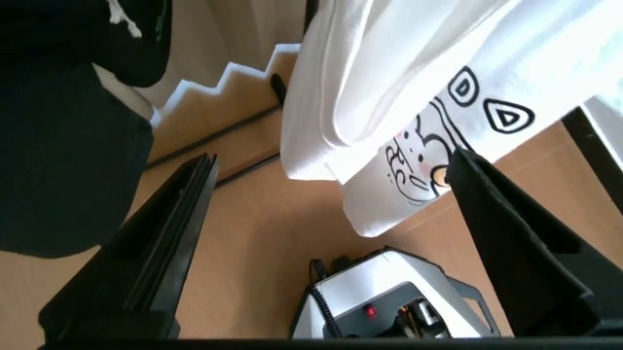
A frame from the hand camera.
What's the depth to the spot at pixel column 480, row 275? 111.2cm
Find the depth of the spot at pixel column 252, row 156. 115.8cm
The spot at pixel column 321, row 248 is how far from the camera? 112.0cm
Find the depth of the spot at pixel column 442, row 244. 112.9cm
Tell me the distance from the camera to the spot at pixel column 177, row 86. 118.8cm
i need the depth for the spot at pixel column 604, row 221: 115.0cm
